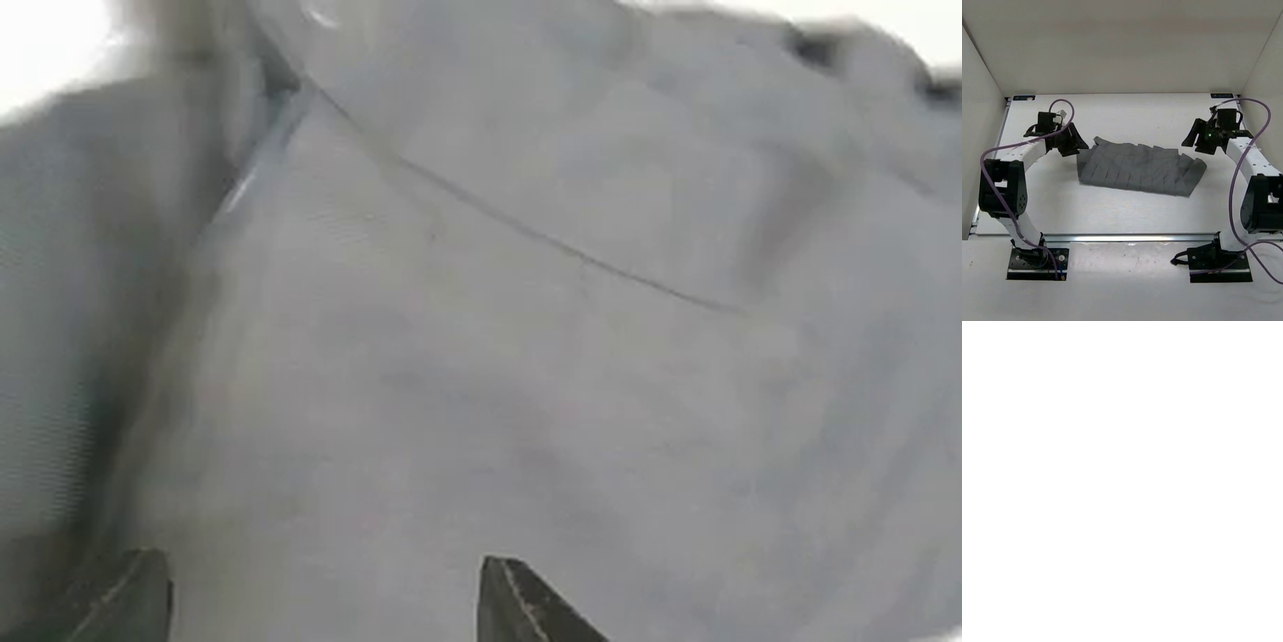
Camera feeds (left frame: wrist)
Is it a move to the right to line the TCP up with the waistband @ (408,88)? Answer yes or no. -> Yes
How far in front of the end effector tip, along its axis, is the waistband @ (408,88)? Tell me briefly. -> Depth-wise, along the approach, the waistband @ (408,88) lies in front of the fingers by 94 mm.
